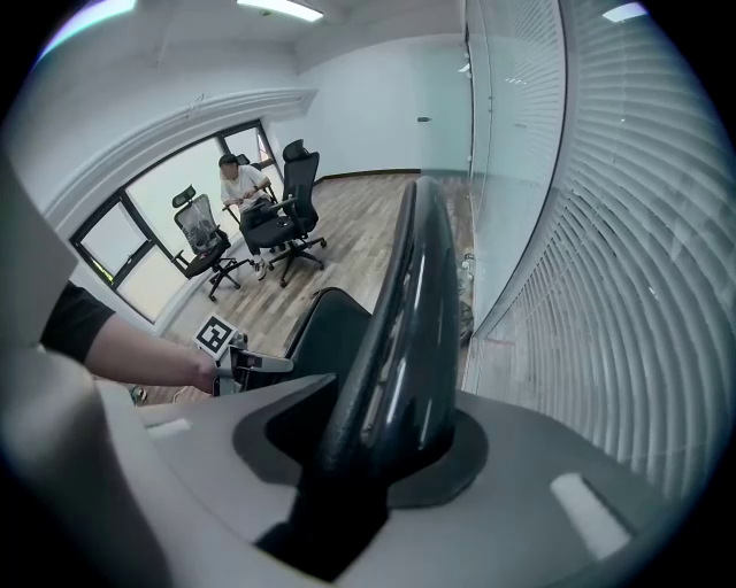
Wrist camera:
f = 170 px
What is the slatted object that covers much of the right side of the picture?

It is a set of window blinds.

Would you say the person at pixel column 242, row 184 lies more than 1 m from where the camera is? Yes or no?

Yes.

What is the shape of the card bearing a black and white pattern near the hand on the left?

The patterned card is square.

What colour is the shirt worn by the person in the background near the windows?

The person in the background is wearing a white shirt.

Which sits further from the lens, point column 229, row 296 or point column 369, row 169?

Point column 369, row 169.

